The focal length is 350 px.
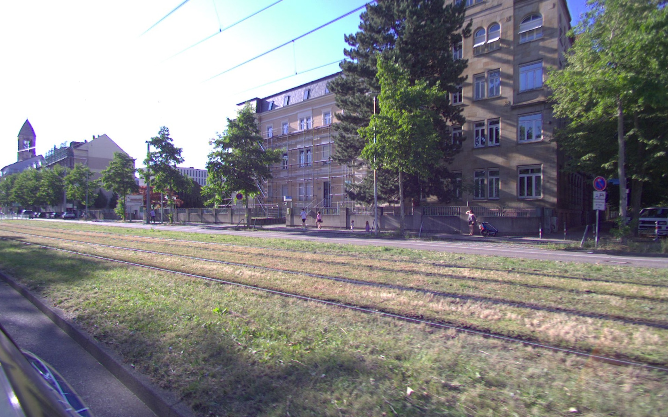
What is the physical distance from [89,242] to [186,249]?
6.10m

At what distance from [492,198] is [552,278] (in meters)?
24.8

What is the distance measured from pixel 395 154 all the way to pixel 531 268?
12.7 metres

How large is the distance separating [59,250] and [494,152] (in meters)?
29.6

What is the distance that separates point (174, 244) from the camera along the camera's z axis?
14.4 m

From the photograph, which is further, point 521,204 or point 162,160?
point 162,160

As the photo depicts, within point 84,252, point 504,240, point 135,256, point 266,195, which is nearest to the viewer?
point 135,256

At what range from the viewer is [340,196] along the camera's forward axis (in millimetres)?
40997

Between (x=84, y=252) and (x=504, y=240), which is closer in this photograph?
(x=84, y=252)

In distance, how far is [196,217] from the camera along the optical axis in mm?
45407

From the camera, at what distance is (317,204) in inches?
1707

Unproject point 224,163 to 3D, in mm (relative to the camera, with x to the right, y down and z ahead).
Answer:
(-8772, -3613, 29352)

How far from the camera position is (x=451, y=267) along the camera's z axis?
849cm

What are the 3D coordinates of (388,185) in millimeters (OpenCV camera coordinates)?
(4516, -1634, 26101)

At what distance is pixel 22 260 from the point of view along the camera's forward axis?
920 centimetres

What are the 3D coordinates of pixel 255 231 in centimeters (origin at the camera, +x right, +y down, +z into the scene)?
(-626, 205, 2959)

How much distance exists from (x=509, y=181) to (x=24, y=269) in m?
30.1

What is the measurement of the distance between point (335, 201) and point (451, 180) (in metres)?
15.5

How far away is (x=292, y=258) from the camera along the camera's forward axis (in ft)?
32.1

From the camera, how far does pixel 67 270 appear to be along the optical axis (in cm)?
770

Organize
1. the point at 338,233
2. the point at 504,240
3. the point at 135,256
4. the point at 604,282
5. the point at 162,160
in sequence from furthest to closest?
1. the point at 162,160
2. the point at 338,233
3. the point at 504,240
4. the point at 135,256
5. the point at 604,282

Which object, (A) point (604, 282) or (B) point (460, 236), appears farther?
(B) point (460, 236)

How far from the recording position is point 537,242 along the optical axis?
18.4 m
